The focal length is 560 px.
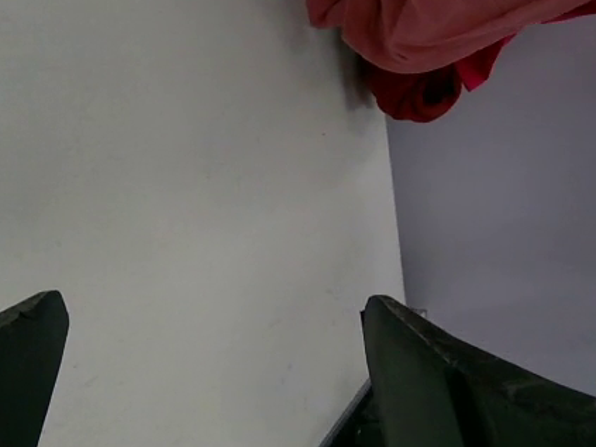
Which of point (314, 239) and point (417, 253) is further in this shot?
point (417, 253)

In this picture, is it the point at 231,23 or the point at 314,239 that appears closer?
the point at 231,23

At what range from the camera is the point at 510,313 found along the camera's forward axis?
2.691 ft

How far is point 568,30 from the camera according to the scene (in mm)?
698

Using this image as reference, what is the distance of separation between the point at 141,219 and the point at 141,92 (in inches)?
3.15

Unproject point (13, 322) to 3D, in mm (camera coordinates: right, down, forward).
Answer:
(-61, 21, 111)

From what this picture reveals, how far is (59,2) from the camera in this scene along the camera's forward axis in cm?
28.9

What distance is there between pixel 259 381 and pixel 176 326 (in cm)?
12.2

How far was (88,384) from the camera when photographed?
0.298m

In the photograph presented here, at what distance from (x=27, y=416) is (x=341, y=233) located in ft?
1.682

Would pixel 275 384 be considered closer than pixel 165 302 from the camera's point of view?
No

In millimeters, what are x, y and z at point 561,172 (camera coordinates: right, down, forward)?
(331, -63, 743)

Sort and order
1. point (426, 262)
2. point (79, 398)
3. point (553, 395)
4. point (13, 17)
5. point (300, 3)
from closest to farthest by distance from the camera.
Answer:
point (553, 395)
point (13, 17)
point (79, 398)
point (300, 3)
point (426, 262)

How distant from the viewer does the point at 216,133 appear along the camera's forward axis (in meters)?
0.414

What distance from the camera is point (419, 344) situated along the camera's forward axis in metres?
0.108

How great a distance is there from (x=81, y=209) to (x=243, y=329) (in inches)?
7.34

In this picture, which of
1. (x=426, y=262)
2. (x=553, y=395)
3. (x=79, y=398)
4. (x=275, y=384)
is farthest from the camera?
(x=426, y=262)

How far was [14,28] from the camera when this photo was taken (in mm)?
263

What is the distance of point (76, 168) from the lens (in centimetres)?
29.5

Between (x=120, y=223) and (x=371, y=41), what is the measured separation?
28.8 cm

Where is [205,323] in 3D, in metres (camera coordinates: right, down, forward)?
(-0.068, 0.073, 0.396)

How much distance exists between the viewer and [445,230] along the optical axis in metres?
0.825
